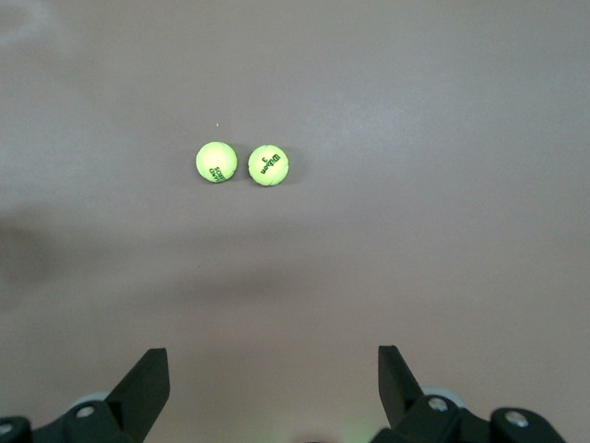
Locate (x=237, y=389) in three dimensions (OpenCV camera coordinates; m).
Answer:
(-0.120, 0.334, 0.712)

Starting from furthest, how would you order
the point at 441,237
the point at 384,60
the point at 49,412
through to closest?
the point at 49,412
the point at 441,237
the point at 384,60

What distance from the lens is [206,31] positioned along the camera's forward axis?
61.0 centimetres

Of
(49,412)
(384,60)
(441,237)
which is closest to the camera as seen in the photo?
(384,60)

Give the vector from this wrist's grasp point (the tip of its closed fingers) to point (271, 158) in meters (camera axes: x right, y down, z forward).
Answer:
(-0.031, -0.165, 0.417)

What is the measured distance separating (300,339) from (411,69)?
1.739ft

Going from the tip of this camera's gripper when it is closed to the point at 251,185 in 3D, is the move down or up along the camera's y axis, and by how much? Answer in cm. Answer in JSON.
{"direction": "up", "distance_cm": 12.7}

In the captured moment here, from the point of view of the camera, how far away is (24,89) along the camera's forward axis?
2.084 feet

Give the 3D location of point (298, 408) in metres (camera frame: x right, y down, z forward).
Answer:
(0.002, 0.373, 0.713)

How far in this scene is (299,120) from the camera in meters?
0.628

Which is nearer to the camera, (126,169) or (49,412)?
(126,169)

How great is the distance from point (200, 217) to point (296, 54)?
1.096 feet

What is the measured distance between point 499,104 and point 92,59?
2.348 feet

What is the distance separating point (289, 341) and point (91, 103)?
0.570 meters

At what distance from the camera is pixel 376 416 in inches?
27.96

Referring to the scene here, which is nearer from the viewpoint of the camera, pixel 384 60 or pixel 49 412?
pixel 384 60

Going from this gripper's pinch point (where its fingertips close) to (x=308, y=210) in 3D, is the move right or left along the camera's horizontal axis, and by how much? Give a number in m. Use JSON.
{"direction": "right", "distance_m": 0.031}

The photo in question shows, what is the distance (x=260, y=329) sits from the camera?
690 millimetres

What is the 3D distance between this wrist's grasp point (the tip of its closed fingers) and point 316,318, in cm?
53.6

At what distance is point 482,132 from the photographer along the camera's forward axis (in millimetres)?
620

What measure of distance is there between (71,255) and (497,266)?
0.804 m

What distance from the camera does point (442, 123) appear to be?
2.034 feet

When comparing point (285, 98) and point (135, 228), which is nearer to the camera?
point (285, 98)

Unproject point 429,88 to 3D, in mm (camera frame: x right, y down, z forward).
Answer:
(227, -232, 612)

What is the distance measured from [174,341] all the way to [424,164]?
58.0cm

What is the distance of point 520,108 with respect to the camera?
0.612 meters

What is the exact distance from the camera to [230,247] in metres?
0.668
